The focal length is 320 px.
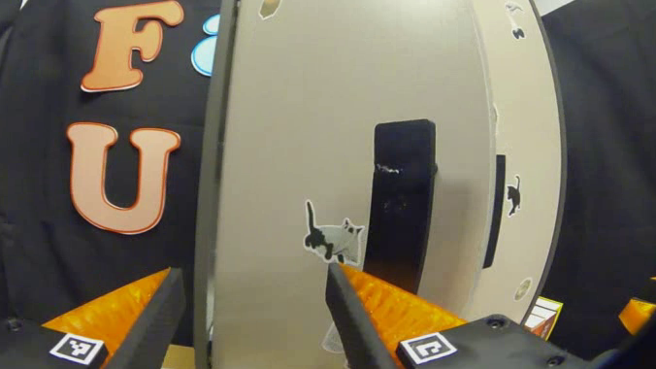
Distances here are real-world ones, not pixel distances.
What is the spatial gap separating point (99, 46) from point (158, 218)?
56.0 centimetres

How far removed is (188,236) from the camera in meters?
0.719

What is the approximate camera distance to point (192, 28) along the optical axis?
2.183ft

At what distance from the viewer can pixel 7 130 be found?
1.479ft

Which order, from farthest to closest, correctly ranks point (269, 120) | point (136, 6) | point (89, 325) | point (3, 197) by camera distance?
point (136, 6) > point (3, 197) > point (269, 120) > point (89, 325)

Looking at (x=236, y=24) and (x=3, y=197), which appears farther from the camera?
(x=3, y=197)

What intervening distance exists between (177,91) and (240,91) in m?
0.492

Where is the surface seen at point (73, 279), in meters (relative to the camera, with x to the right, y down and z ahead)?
(-0.702, 0.369, 0.648)

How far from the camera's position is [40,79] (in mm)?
514

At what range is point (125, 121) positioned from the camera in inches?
24.73

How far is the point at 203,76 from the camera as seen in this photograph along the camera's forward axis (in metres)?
0.684

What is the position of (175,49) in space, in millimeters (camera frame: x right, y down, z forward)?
(-386, -392, 654)

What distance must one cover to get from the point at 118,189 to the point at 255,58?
60.5cm

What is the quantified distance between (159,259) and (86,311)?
734 mm

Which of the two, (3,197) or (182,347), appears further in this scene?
(182,347)

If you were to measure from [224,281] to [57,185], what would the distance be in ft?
2.207

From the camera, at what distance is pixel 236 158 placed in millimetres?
292

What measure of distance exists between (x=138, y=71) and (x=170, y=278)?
73.8 centimetres

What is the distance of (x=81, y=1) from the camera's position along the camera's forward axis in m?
0.540

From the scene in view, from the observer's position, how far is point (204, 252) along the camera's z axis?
0.306 metres

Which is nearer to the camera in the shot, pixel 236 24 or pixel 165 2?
pixel 236 24

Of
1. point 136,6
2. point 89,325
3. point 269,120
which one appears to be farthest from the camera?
point 136,6

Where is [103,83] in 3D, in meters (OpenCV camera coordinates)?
(-0.566, -0.274, 0.596)
